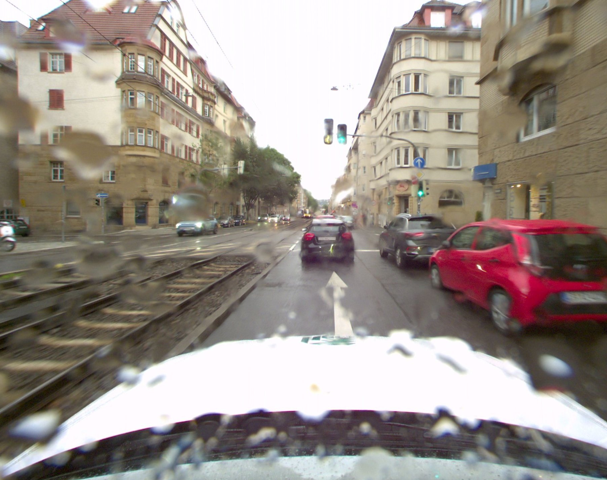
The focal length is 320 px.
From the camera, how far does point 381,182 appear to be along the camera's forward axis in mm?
37254

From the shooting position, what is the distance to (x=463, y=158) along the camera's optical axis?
91.3 ft

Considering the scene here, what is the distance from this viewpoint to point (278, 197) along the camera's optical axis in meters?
73.0

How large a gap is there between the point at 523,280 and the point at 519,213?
9.49 m

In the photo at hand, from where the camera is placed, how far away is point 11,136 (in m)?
32.9

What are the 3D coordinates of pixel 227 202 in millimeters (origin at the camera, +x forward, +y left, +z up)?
(54466, 12501, 6306)

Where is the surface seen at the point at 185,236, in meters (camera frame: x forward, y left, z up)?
(23.55, 8.24, 0.35)

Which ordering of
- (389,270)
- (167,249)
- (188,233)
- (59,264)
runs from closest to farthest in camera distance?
(389,270) → (59,264) → (167,249) → (188,233)

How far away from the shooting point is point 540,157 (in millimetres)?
9499

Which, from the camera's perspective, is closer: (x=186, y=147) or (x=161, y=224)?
(x=161, y=224)

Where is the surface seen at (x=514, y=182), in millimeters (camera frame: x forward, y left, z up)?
(10941, -7529, 2031)

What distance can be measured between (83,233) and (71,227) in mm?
3846

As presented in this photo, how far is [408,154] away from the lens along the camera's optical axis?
27.8 metres

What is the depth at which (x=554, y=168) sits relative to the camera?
893cm

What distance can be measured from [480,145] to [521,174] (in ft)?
11.0

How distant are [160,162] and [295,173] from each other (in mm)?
43768

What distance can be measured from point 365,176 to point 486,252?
47.8 m

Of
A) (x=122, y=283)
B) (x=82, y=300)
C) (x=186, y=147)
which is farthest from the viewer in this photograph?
(x=186, y=147)

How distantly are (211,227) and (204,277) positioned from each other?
17552 mm

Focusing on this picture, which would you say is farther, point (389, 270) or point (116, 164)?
point (116, 164)

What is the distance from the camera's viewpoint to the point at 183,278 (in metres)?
8.53

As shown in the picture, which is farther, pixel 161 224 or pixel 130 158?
pixel 161 224

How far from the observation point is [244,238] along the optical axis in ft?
65.6
